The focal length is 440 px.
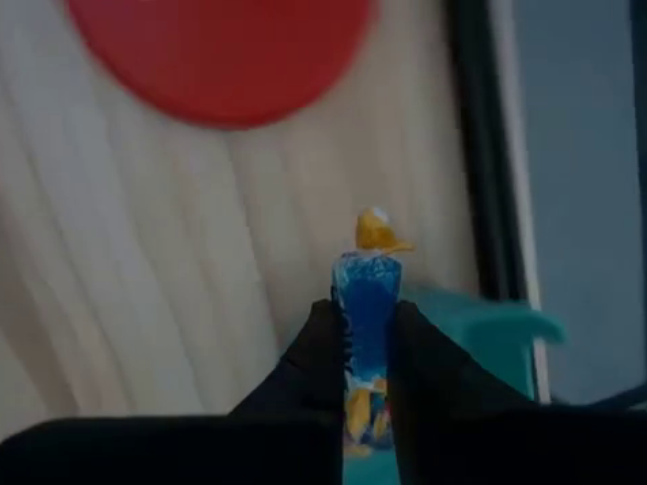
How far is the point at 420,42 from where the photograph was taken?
24.7cm

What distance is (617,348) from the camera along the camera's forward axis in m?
1.283

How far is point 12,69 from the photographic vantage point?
8.05 inches

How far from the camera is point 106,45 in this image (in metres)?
0.188

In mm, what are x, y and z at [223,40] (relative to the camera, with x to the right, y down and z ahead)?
(-45, -92, 198)

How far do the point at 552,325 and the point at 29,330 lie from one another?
263 millimetres

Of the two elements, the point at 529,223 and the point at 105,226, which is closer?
the point at 105,226

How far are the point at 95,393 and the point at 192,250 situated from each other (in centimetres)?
9.7

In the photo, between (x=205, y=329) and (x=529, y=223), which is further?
(x=529, y=223)

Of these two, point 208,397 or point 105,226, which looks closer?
point 105,226

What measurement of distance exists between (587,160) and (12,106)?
100.6 cm

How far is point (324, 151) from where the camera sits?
24.5cm

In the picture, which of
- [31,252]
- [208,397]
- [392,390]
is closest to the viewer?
[392,390]

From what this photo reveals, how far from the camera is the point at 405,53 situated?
246 millimetres

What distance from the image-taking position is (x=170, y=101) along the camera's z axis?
0.650ft

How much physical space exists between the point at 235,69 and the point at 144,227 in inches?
3.71

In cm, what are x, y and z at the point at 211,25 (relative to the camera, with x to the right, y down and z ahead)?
(-5.0, -9.7, 19.6)

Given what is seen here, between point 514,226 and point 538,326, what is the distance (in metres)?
0.069

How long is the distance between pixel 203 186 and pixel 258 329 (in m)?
0.087

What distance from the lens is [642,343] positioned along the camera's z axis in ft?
4.282

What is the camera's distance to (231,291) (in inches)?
9.72

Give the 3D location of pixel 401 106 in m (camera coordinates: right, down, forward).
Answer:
(0.044, -0.077, 0.251)

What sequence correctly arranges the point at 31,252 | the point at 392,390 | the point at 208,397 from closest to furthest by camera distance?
the point at 392,390 → the point at 31,252 → the point at 208,397
